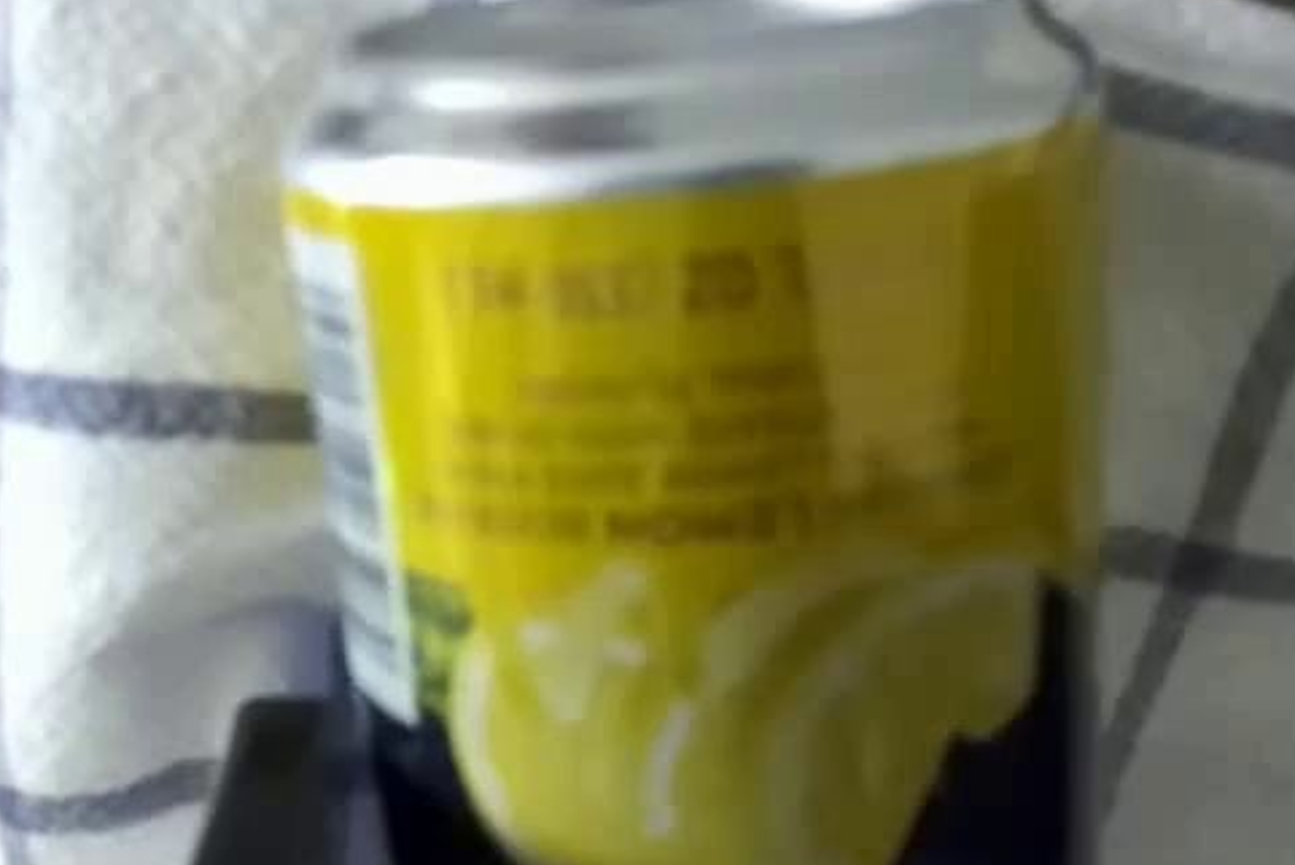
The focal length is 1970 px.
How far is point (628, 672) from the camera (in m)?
0.139
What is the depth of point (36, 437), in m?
0.170
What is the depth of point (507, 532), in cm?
13.8
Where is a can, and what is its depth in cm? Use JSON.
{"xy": [693, 203], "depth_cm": 12.9}
